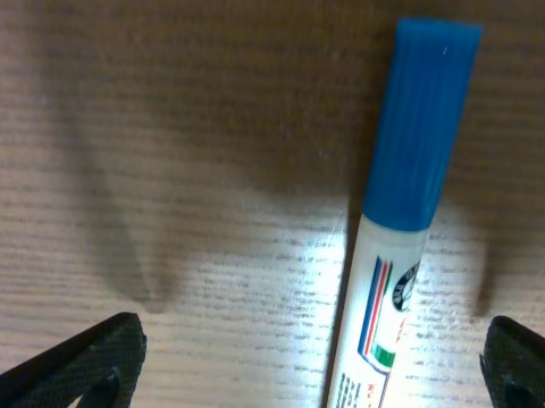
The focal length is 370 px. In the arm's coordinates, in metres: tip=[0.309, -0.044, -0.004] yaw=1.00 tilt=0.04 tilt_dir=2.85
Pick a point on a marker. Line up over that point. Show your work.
Marker: at (435, 49)
Going straight down, the gripper lands at: (307, 312)
Offset right in the image ≈ 0.022 m
Offset up in the image ≈ 0.069 m
Image right, in the arm's axes = (cos(yaw), sin(yaw)) = (cos(1.00), sin(1.00)) = (0.540, 0.841)
Image up, in the arm's axes = (-sin(yaw), cos(yaw)) = (-0.841, 0.540)
Move = offset right × image right + offset up × image up = 0.022 × (0.540, 0.841) + 0.069 × (-0.841, 0.540) = (-0.046, 0.056) m
Target = tip + move = (0.309, -0.044) + (-0.046, 0.056) = (0.263, 0.012) m
Distance to move = √((-0.046)² + 0.056²) = 0.072 m
Already lined up (within 0.02 m)? 0.072 ≥ 0.02, so no
